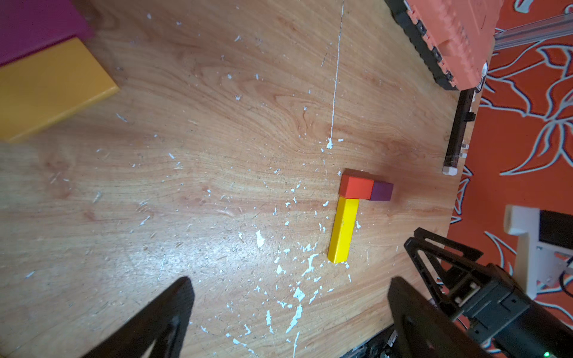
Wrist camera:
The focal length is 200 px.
Question: Quick one: tapping the yellow-orange block at [58, 80] to move it nearer the orange block at [355, 187]. right or left side, as seen in the image? Return JSON.
Answer: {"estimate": "left"}

Question: If the yellow-orange block at [58, 80] and the orange block at [355, 187] exchange spots in this image, where does the orange block at [355, 187] sit relative to the yellow-orange block at [58, 80], left or right? Return JSON.
Answer: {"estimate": "left"}

Question: A rangefinder aimed at the orange block at [355, 187] accidentally measured the yellow-orange block at [58, 80] instead. Is the resulting reading for the orange block at [355, 187] too high or too low? Return JSON.
Answer: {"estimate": "too low"}

Question: If the camera's view of one object were obstructed by the other after lining them up, which would be getting obstructed, the orange block at [355, 187] or the yellow-orange block at [58, 80]? Return JSON.
Answer: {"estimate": "the orange block"}

Question: Zoomed in at the bottom of this image and scrolling up, which of the orange block at [355, 187] or the yellow-orange block at [58, 80] comes into view first? Return JSON.
Answer: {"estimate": "the orange block"}

